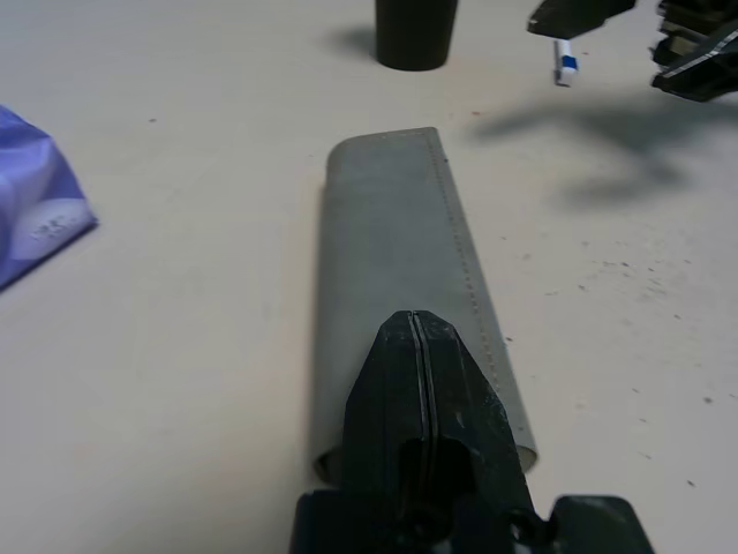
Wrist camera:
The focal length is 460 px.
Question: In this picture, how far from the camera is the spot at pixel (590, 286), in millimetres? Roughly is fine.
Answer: around 186mm

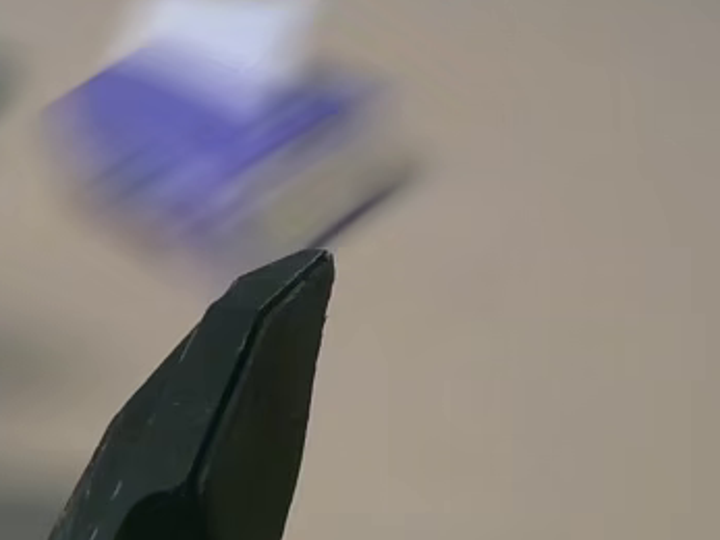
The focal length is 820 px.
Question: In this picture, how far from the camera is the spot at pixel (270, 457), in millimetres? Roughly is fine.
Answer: around 102mm

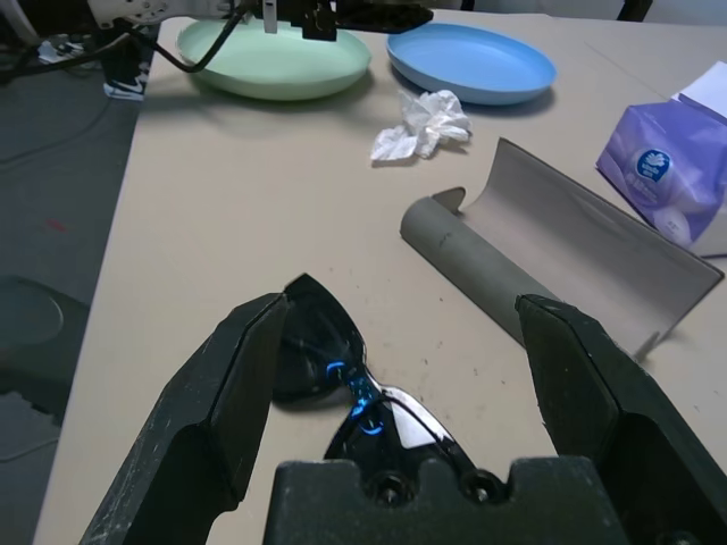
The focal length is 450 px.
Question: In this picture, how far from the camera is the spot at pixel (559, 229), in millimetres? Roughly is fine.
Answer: around 293mm

